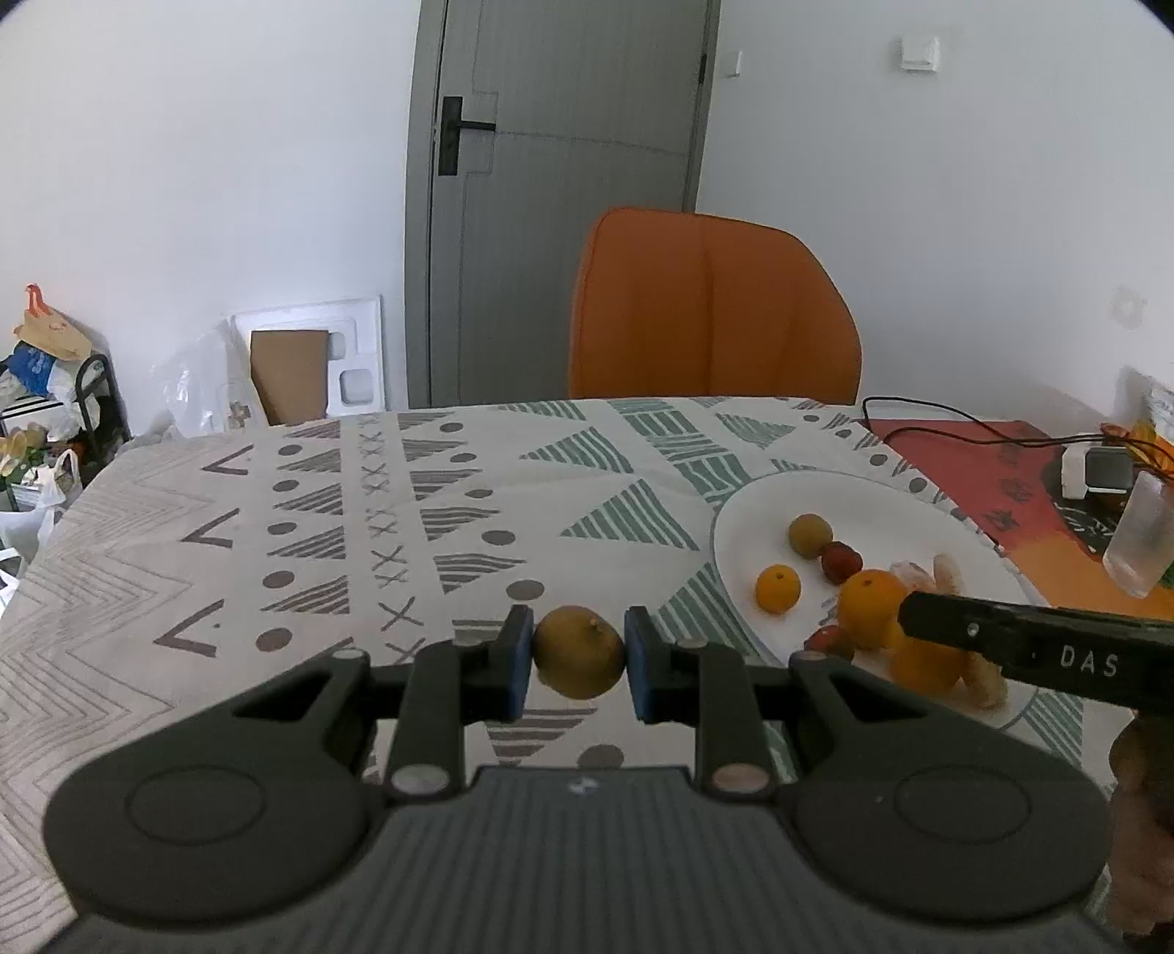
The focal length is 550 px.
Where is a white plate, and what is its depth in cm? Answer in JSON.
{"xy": [771, 492], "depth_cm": 32.1}
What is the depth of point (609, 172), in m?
1.44
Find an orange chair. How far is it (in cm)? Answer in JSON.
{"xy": [712, 309], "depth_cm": 75.5}
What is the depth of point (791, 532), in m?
0.31
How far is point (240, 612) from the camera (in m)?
0.23
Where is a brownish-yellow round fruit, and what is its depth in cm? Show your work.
Pixel: (578, 652)
Edges: (578, 606), (578, 700)
Apparent size = 700 - 606 = 94 px
Real size ≈ 2.4 cm
Depth = focal length * real size / apparent size = 550 * 2.4 / 94 = 14.0 cm
